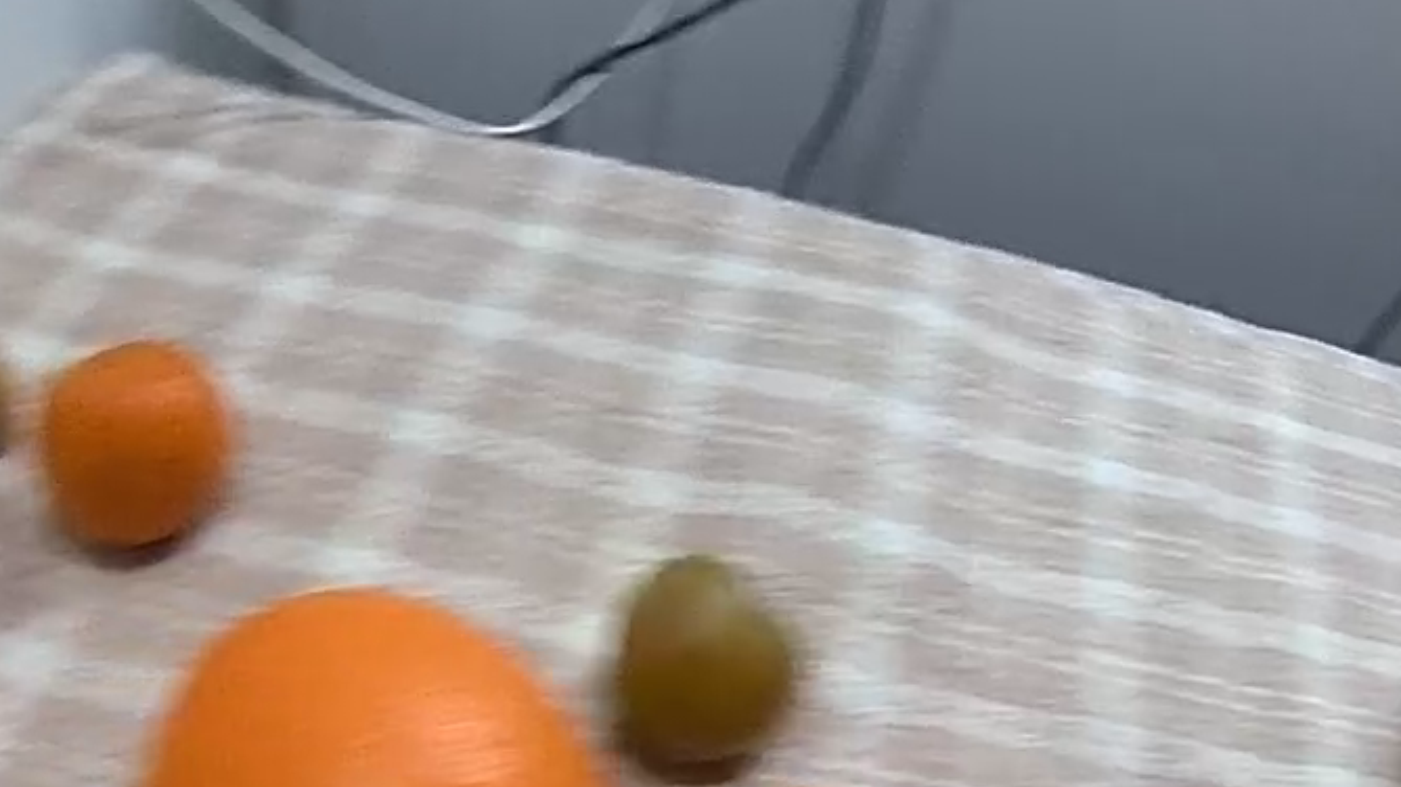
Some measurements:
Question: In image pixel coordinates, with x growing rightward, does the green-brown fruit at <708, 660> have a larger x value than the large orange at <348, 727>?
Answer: yes

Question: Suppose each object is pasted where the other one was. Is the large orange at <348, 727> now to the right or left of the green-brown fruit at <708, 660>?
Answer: right

